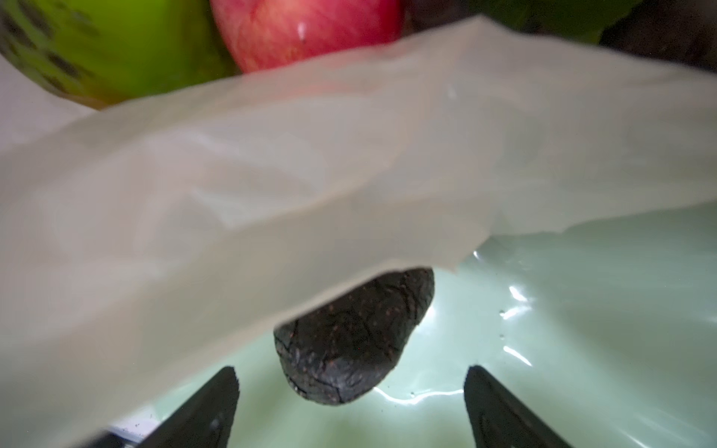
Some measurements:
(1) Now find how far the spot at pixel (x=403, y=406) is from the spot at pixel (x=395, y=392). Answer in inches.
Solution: It comes to 0.4 inches.
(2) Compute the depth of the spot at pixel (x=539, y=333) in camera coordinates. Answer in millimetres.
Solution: That's 140 millimetres.
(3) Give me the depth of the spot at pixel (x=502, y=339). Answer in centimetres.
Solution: Maybe 14.9 centimetres.
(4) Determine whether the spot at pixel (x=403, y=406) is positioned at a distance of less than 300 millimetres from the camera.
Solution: yes
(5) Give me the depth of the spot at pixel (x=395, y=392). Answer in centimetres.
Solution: I'd say 16.6 centimetres.
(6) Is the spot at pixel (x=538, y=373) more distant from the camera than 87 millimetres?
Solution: yes
